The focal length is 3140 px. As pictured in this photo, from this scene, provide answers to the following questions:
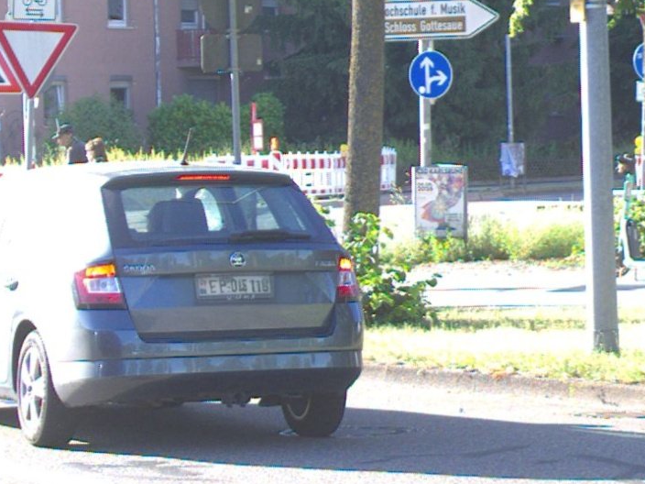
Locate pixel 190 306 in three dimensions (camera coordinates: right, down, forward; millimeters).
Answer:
(-639, 308, 15180)

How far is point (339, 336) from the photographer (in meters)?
15.4

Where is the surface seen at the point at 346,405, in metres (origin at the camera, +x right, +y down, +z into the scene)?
(0.13, 0.84, 16.20)

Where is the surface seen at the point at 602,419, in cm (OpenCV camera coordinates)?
(150, 94, 1679)

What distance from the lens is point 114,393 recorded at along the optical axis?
50.4 ft

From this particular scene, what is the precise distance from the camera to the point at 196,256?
15200 millimetres

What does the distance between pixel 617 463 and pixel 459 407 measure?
3.33m

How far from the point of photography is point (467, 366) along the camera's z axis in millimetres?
19740

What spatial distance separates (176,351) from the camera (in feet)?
49.6

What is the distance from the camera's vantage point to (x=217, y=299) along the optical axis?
1522 cm

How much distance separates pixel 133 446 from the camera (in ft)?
51.4

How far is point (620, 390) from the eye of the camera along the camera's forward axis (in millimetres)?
18374

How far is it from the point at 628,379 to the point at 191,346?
13.0ft

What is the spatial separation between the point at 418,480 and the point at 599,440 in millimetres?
2040

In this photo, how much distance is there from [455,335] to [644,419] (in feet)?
16.0

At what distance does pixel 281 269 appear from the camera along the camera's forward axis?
603 inches
